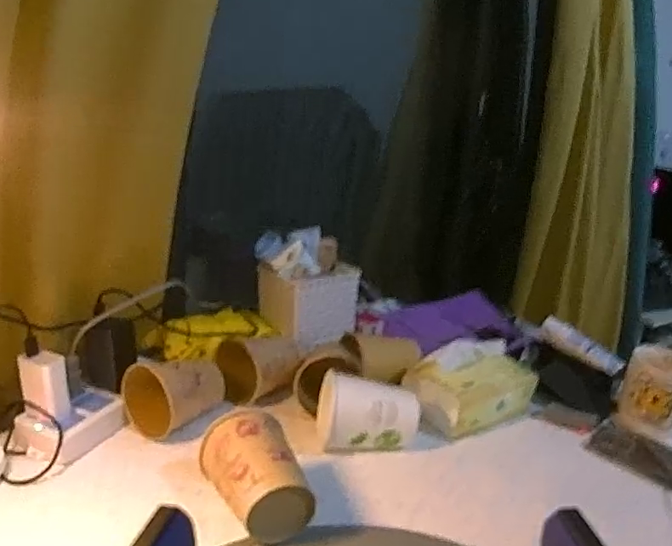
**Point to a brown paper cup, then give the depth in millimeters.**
(255, 473), 329 millimetres

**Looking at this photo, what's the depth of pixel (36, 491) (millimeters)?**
352 millimetres

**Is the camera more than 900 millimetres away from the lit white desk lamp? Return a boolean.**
lit white desk lamp not visible

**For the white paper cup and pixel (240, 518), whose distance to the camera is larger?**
the white paper cup

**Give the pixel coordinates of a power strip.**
(71, 422)

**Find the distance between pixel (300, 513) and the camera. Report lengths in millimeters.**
332 millimetres

